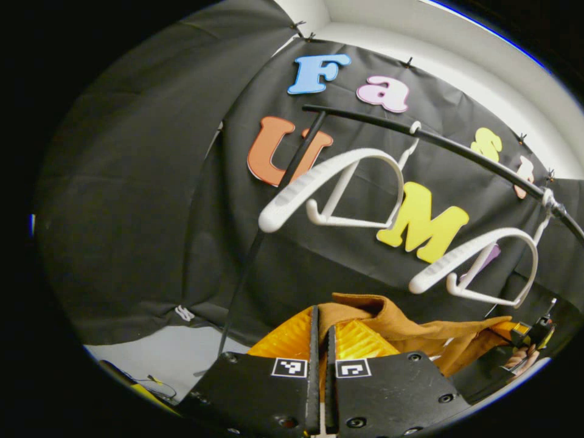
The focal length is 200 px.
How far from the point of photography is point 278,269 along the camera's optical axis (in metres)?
0.767

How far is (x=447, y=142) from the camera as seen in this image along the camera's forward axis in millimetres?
172

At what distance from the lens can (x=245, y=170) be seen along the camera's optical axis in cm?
73.6

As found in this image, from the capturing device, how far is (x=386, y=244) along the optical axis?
64.0 centimetres

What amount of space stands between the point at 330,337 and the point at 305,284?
0.700m

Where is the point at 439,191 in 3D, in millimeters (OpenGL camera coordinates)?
(550, 122, -576)

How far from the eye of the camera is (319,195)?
69.8 centimetres

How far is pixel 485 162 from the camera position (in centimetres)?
13.9

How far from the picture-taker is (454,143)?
165 millimetres

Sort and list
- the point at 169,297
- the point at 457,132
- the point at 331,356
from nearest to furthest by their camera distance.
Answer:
the point at 331,356 → the point at 457,132 → the point at 169,297

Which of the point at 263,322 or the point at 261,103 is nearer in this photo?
the point at 261,103

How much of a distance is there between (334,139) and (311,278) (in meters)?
0.622

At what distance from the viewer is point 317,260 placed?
2.337 feet

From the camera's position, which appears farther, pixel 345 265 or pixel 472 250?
pixel 345 265

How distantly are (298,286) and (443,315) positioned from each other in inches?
29.65

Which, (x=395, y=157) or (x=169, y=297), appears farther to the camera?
(x=169, y=297)

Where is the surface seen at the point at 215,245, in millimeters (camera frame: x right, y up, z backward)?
(-363, -137, -861)

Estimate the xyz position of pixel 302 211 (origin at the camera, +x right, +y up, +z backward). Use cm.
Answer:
(3.6, 3.1, -70.4)

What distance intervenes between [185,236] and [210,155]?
16.95 inches

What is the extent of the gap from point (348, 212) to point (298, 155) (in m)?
0.405

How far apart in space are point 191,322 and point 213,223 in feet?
2.617

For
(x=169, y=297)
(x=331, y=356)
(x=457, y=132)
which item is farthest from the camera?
(x=169, y=297)

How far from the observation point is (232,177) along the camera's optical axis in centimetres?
74.6
